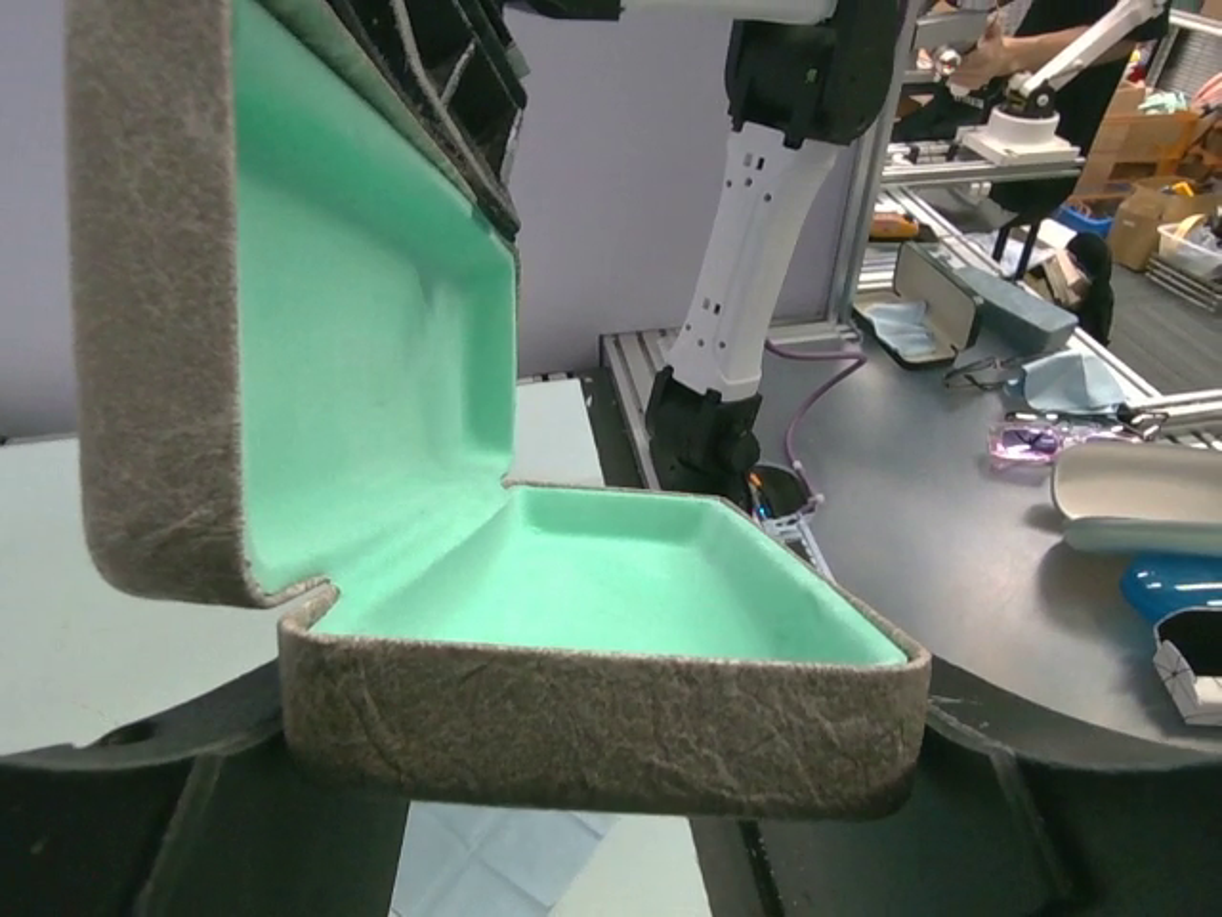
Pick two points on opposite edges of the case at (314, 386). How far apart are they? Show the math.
Actual size ≈ 9.4 cm
Edge pixels: (69, 108), (690, 812)
Size in pixels = √((690 - 69)² + (812 - 108)²) = 939 px
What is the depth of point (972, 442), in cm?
76.6
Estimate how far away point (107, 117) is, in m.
0.073
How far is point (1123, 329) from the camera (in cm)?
247.8
